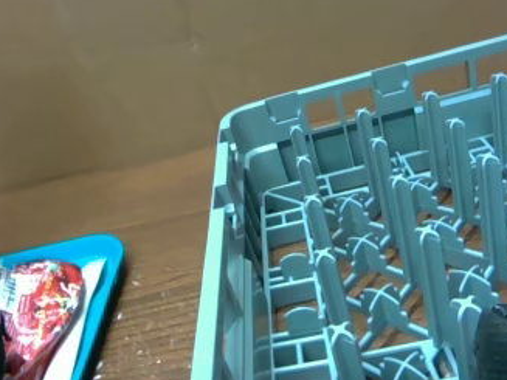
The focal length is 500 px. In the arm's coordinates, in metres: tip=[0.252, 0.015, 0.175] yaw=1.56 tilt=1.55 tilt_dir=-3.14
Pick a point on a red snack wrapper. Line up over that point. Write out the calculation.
Red snack wrapper: pixel (37, 297)
Where the gripper would land: below the picture
Error right in the picture ≈ -0.209 m
Error up in the picture ≈ 0.228 m
Picture right, in the arm's axes = (cos(yaw), sin(yaw)) = (cos(1.56), sin(1.56)) = (0.011, 1.000)
Picture up, in the arm's axes = (-sin(yaw), cos(yaw)) = (-1.000, 0.011)
Move = error right · picture right + error up · picture up = -0.209 · (0.011, 1.000) + 0.228 · (-1.000, 0.011) = (-0.230, -0.206) m
Goal = tip + move = (0.252, 0.015) + (-0.230, -0.206) = (0.022, -0.191) m
Length of the move = √((-0.230)² + (-0.206)²) = 0.309 m
Already lined up (within 0.02 m)? 0.309 ≥ 0.02, so no
